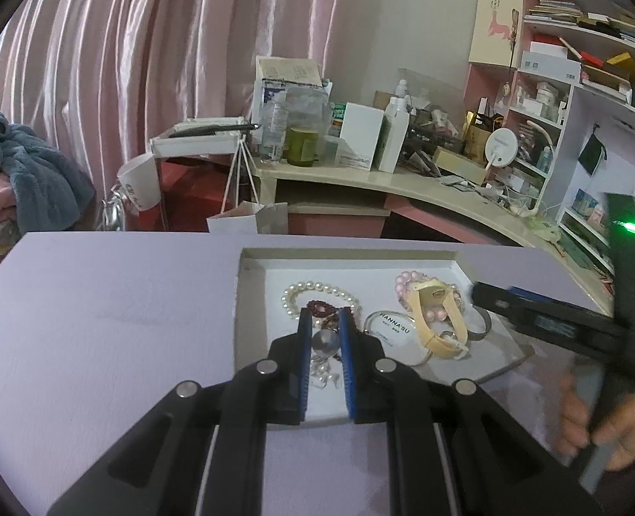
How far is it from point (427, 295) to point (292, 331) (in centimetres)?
14.1

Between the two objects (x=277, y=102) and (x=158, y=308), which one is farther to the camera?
(x=277, y=102)

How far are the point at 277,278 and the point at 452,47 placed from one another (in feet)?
4.20

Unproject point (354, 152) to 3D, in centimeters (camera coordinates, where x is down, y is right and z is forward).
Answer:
(-30.4, 10.6, 70.6)

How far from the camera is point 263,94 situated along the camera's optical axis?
0.61 m

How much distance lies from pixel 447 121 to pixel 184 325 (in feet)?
3.85

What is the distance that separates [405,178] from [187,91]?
80.5cm

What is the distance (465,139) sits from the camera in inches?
37.84

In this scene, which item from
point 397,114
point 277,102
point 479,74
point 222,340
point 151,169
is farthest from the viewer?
point 479,74

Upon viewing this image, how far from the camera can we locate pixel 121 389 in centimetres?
15.0

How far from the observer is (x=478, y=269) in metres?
0.37

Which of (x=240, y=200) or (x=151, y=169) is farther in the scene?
(x=240, y=200)

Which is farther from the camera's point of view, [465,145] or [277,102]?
[465,145]

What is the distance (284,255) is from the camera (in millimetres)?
299

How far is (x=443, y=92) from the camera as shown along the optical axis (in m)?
0.89

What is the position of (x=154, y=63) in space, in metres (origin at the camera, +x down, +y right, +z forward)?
(-0.642, -0.553, 0.563)

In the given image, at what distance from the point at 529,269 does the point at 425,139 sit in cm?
69.3

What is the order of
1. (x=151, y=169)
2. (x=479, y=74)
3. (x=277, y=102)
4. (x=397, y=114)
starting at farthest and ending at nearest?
(x=479, y=74) > (x=397, y=114) > (x=277, y=102) > (x=151, y=169)

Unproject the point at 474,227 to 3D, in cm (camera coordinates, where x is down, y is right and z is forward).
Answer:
(-8.9, 46.8, 67.9)

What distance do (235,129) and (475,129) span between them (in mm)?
975

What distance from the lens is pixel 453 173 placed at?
33.59 inches

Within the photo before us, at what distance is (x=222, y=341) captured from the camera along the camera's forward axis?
21.4 centimetres

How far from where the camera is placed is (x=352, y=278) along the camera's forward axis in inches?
12.02
